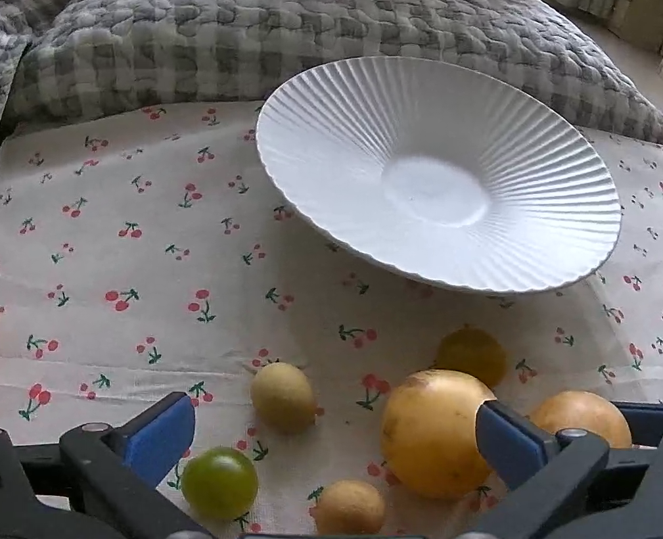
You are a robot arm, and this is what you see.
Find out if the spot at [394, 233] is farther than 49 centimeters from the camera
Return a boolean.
false
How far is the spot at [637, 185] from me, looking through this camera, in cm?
Depth: 35.1 centimeters.
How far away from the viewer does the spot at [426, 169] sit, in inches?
I'd estimate 11.9 inches.
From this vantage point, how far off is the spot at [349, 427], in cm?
It's about 19.7 centimeters away.
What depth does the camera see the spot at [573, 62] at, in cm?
Approximately 36.8 centimeters.
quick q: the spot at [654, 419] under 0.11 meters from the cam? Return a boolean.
false
